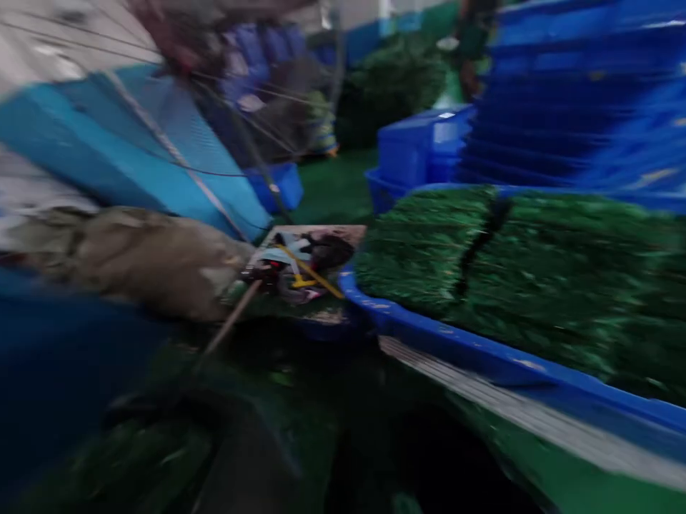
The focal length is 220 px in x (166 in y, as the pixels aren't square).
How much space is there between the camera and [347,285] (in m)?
0.397

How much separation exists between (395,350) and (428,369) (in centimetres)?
13.9

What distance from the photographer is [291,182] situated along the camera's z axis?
5.933 feet

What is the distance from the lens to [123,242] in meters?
0.755

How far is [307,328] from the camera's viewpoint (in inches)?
34.96

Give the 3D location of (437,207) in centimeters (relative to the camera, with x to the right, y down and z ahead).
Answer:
(15.7, -11.2, 41.0)

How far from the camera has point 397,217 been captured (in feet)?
1.287

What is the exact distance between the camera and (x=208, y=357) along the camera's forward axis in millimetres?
386

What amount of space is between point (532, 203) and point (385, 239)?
8.77 inches

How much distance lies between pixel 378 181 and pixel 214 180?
88.9cm

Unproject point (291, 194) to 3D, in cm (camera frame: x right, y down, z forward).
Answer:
(-42.9, -68.6, 181.8)

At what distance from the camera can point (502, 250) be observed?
352 mm

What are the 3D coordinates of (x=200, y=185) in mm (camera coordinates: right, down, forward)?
(-759, -510, 1096)

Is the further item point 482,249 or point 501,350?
point 482,249

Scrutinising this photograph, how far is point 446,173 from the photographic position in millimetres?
1446

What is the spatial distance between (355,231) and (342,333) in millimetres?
526

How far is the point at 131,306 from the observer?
0.767 m

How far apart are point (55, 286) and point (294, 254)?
2.947 ft

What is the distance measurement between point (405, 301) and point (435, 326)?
0.212 ft
